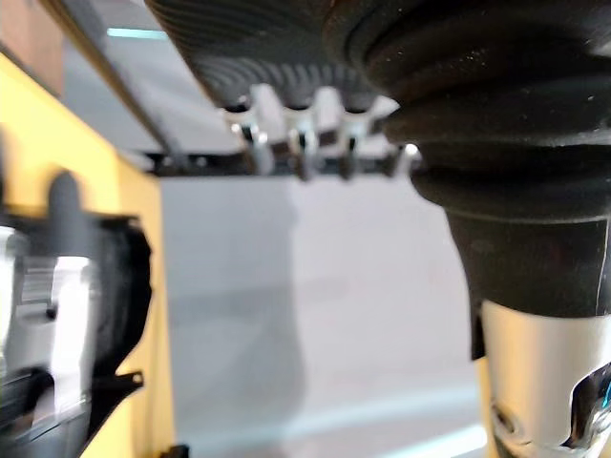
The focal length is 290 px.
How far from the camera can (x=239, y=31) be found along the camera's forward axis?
0.213 ft

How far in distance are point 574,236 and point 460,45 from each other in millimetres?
45

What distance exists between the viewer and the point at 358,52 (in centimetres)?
6.1

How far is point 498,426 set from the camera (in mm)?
89

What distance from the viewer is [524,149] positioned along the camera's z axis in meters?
0.052

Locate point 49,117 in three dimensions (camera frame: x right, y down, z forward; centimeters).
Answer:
(-19.9, -9.0, 21.7)

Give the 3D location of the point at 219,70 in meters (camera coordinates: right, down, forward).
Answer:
(-0.025, -0.044, 0.077)

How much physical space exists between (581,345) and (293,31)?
0.325ft

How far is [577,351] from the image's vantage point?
0.232ft

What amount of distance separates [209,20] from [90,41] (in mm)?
194

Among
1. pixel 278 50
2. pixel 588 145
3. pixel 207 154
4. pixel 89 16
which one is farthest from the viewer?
pixel 207 154

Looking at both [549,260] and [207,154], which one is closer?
[549,260]

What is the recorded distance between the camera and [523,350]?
0.078 metres

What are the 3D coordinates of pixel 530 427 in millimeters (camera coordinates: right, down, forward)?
(62, 54, 83)

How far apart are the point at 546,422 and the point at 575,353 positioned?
0.97 inches

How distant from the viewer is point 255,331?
0.817 metres

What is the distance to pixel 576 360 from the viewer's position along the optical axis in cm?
7.2

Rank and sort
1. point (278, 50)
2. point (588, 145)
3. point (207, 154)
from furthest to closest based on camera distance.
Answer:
point (207, 154)
point (278, 50)
point (588, 145)

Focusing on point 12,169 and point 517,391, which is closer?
point 517,391

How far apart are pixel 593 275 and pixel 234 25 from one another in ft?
0.307

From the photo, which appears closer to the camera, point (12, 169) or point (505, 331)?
point (505, 331)

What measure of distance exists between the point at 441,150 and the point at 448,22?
24mm

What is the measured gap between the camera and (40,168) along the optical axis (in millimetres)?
208
